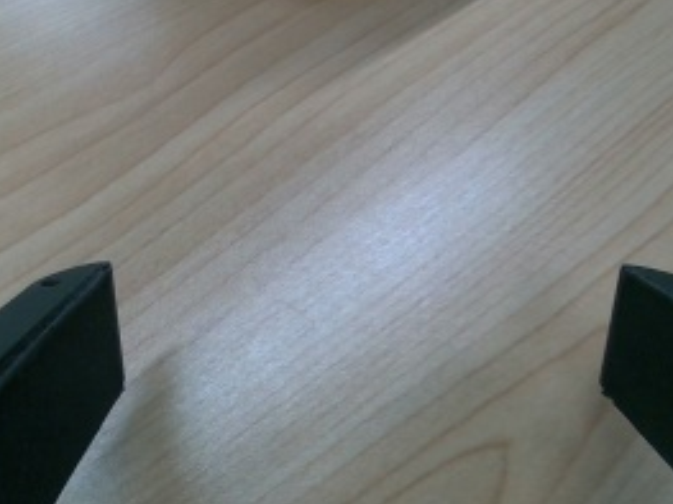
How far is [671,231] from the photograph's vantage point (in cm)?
13.3

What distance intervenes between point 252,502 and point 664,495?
0.08m

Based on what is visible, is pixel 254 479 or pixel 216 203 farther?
pixel 216 203

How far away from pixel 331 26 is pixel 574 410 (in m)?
0.12

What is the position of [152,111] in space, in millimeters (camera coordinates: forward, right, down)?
(145, -49, -37)

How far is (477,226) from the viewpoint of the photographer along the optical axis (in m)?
0.13

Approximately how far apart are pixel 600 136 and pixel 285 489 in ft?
0.38

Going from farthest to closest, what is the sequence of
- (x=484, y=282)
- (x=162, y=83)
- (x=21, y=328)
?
(x=162, y=83), (x=484, y=282), (x=21, y=328)

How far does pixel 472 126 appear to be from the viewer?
14.6 centimetres

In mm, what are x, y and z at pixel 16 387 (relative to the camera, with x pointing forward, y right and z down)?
(63, -37, 16)

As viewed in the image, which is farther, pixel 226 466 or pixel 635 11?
pixel 635 11

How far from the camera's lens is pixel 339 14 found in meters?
0.16

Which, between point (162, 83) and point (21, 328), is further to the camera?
point (162, 83)

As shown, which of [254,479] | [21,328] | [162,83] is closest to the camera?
[21,328]

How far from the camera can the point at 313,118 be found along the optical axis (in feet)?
0.48

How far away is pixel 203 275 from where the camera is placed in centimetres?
12.4

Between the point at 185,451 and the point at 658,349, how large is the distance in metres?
0.08

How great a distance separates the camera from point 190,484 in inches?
4.09

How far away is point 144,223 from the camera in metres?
0.13

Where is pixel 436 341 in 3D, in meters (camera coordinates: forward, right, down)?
(0.118, 0.021, 0.019)

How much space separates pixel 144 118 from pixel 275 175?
3.9 centimetres

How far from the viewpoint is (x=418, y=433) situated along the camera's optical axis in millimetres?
109

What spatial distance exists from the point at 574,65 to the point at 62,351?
0.15 metres
